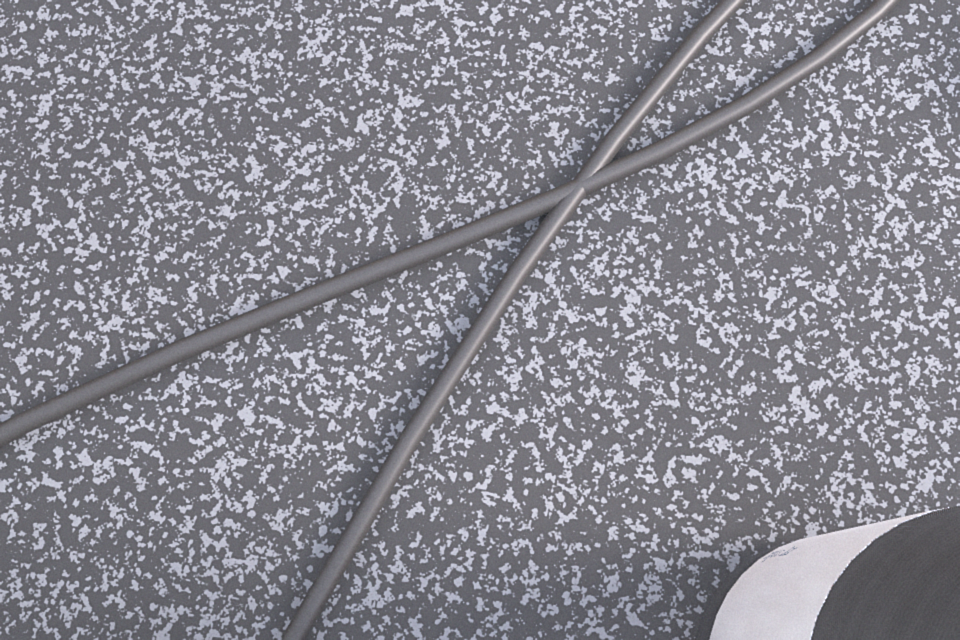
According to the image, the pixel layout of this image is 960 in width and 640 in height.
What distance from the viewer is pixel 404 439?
0.228 m

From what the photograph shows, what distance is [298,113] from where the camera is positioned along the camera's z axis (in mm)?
251

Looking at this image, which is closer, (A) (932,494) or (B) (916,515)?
(B) (916,515)

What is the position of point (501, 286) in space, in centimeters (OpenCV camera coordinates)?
(0.5, -0.7, 23.6)

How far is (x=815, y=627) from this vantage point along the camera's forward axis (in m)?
0.146

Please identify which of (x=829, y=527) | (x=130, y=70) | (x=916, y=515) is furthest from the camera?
(x=130, y=70)

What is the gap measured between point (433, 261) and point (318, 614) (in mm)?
77

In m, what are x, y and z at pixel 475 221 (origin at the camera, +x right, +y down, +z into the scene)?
(-0.001, -0.021, 0.240)

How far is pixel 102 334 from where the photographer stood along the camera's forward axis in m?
0.238

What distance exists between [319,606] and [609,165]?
0.110 metres

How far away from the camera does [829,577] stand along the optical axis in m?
0.152

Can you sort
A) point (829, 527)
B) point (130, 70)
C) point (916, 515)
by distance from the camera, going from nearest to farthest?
point (916, 515)
point (829, 527)
point (130, 70)

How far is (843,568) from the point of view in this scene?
149 millimetres

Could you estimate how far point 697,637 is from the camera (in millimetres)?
220

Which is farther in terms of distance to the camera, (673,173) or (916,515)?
(673,173)

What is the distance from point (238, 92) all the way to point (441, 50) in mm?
47

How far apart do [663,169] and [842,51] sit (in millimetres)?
50

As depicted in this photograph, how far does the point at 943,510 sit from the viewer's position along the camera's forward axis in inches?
5.65

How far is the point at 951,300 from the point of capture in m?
0.240

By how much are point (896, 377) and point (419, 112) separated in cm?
11.8

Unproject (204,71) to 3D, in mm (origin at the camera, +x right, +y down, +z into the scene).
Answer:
(-62, -56, 254)

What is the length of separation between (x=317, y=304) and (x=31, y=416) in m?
0.062
